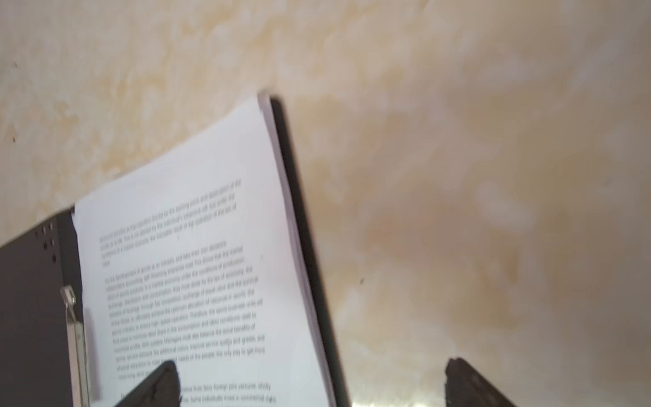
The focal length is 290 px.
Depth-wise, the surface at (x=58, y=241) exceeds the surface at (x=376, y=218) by 10.9 centimetres.
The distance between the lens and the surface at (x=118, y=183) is 23.1 centimetres.
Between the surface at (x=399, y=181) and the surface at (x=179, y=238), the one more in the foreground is the surface at (x=399, y=181).
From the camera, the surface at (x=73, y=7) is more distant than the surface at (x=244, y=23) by 8.6 centimetres.
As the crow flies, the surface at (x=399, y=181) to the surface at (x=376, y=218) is 2.1 centimetres.
